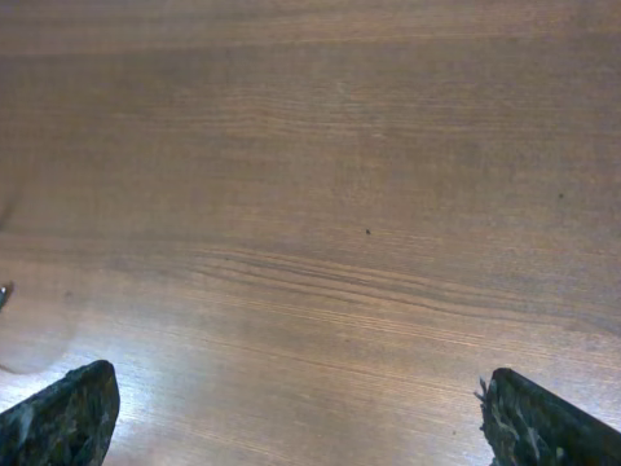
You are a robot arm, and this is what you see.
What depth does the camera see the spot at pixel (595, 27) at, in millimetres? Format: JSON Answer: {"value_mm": 392}
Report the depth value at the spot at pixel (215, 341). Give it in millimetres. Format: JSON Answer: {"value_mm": 460}
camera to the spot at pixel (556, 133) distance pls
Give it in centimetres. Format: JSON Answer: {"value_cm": 39.2}
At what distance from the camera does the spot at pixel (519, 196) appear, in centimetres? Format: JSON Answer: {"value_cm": 39.5}
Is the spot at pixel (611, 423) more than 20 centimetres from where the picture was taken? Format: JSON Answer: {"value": true}
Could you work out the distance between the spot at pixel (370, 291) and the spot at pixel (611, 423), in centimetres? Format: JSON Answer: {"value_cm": 23.4}
